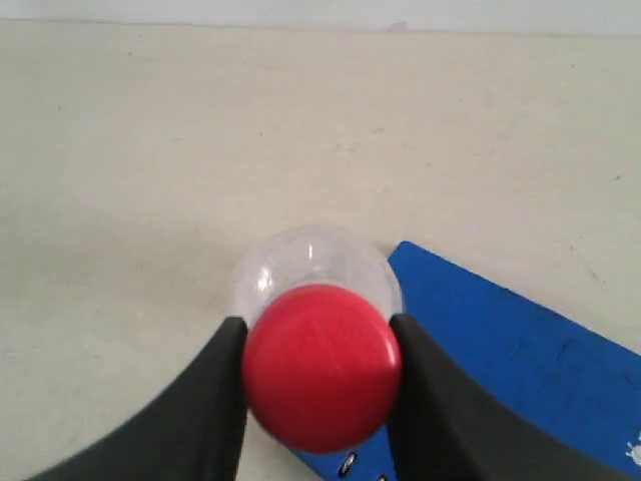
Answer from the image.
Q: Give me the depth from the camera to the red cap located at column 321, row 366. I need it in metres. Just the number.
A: 0.10
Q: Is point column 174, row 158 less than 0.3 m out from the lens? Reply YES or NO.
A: NO
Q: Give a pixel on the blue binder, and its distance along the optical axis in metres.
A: column 521, row 351, 0.29 m
